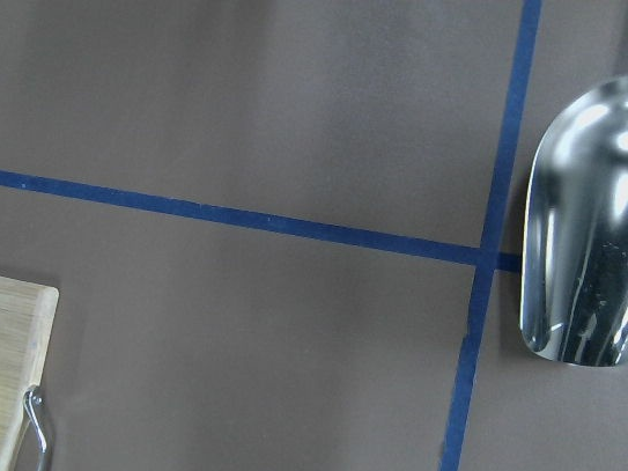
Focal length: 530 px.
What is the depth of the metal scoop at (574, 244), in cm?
27.5
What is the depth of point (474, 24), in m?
0.311
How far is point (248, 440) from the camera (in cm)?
31.7
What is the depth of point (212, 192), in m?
0.328
